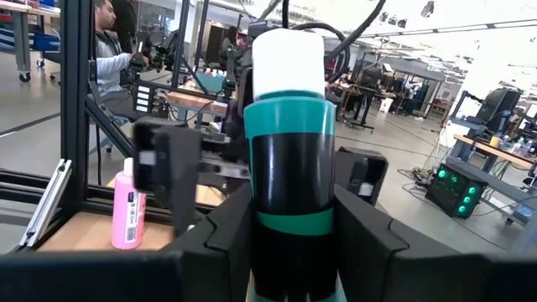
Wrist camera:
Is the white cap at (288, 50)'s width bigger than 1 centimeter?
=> Yes.
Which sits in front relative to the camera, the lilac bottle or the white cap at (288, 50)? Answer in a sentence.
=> Of the lilac bottle and the white cap at (288, 50), the camera is closer to the white cap.
